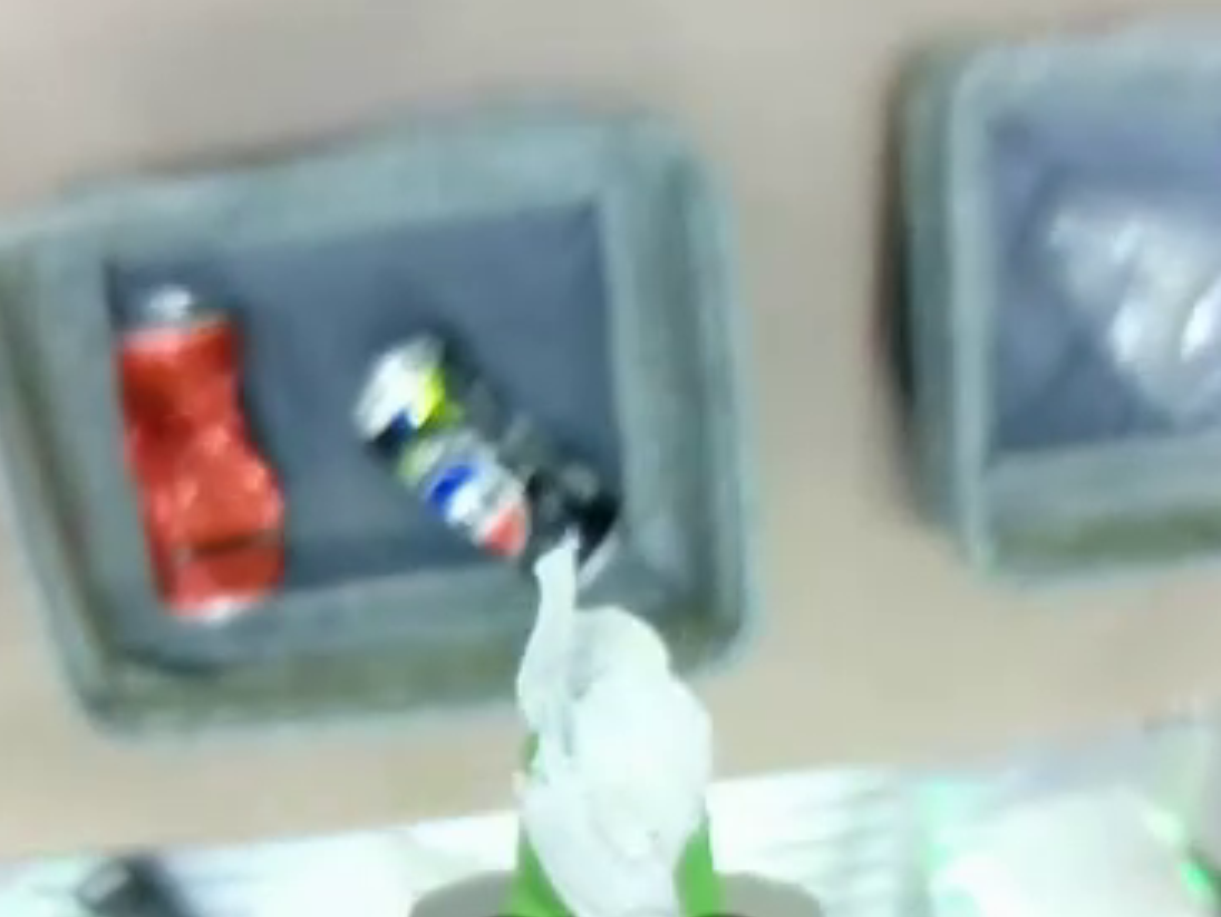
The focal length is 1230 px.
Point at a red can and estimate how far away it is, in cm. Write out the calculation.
Pixel: (209, 493)
Opposite edges: (164, 289), (234, 610)
Apparent size = √((234 − 164)² + (610 − 289)²) = 329 px
True size ≈ 13.6 cm
Depth = focal length × true size ÷ apparent size = 1230 × 13.6 ÷ 329 = 50.8 cm
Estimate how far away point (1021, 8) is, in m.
0.469
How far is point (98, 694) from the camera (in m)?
0.493
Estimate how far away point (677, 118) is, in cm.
48.1
